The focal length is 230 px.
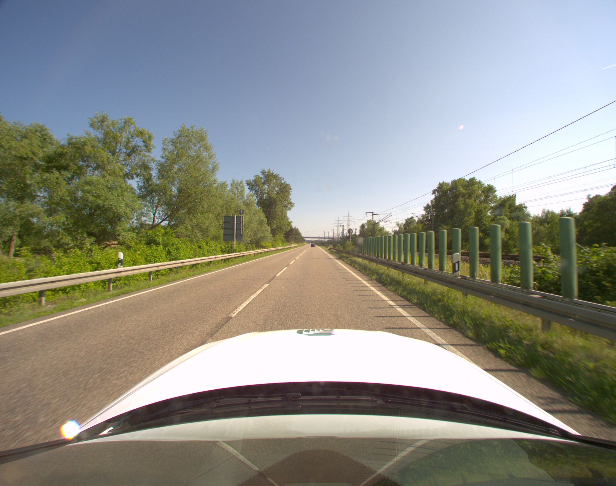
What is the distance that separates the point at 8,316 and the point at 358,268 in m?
12.4

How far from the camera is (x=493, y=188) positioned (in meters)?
72.2

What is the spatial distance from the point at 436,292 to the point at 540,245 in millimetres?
54718

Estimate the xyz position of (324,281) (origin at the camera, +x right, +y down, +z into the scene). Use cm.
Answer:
(49, 156, 910)

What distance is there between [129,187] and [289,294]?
15.5 meters

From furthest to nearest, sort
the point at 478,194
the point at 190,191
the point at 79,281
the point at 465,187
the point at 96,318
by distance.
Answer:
the point at 465,187 → the point at 478,194 → the point at 190,191 → the point at 79,281 → the point at 96,318

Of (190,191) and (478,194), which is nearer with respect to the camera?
(190,191)

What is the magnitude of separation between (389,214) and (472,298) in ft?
152

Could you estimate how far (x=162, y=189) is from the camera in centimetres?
1729

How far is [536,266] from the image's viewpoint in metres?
6.38

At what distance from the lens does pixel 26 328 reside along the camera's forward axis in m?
4.32

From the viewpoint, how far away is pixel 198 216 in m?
21.1

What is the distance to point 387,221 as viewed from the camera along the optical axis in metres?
49.5

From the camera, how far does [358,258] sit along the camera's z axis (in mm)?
19086

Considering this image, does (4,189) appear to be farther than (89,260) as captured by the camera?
Yes

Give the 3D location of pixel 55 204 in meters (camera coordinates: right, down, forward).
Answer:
(-15.60, -2.23, 13.98)

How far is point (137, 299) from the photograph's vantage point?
656 centimetres

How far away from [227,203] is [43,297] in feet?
79.0

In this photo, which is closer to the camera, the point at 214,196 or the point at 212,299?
the point at 212,299

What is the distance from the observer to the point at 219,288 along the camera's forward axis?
799 centimetres

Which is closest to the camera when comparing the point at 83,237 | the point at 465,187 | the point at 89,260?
the point at 89,260

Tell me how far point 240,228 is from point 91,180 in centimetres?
1112

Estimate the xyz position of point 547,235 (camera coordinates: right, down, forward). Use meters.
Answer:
(46.05, -1.26, 45.05)
